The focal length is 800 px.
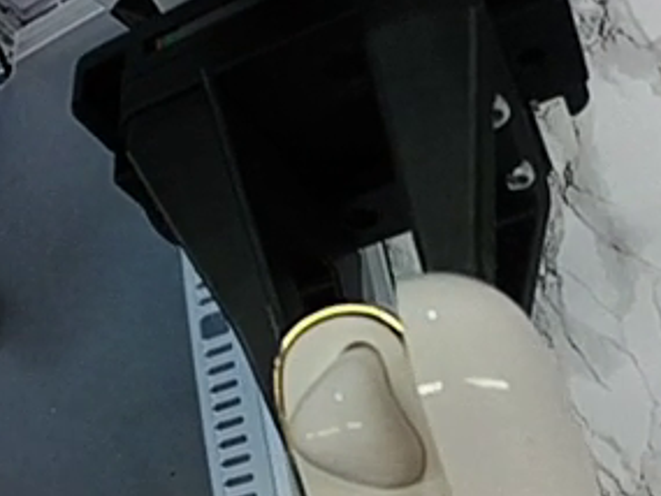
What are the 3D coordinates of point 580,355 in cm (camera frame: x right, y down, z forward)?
(12.0, 5.2, 37.0)

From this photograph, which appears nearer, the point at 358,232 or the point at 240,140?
the point at 240,140

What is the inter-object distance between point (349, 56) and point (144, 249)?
389 millimetres

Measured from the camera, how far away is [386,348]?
104 millimetres

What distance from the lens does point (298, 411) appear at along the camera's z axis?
0.10 meters

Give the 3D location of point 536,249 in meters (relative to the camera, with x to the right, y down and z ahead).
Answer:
(0.041, 0.000, 0.156)

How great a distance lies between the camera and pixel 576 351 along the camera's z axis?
37.1cm

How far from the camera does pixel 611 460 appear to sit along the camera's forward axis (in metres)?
0.35

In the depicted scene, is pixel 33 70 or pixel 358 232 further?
pixel 33 70

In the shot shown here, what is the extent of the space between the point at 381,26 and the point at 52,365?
1.447ft

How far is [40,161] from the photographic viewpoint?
584mm

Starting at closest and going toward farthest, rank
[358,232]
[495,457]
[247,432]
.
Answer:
[495,457] → [358,232] → [247,432]

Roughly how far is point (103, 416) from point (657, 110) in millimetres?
370

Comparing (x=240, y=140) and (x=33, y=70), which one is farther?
(x=33, y=70)

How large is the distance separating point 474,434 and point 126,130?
0.301 feet

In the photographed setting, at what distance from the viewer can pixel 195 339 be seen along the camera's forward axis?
467 mm

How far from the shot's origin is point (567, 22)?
0.15m

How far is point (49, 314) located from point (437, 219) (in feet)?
1.50

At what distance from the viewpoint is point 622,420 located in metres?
0.35

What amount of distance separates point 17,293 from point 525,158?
1.563ft

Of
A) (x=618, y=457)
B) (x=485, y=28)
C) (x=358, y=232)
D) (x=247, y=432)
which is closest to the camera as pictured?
(x=485, y=28)

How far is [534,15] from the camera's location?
0.15 meters

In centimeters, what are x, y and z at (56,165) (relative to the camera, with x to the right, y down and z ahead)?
(-20.5, -6.1, 57.5)
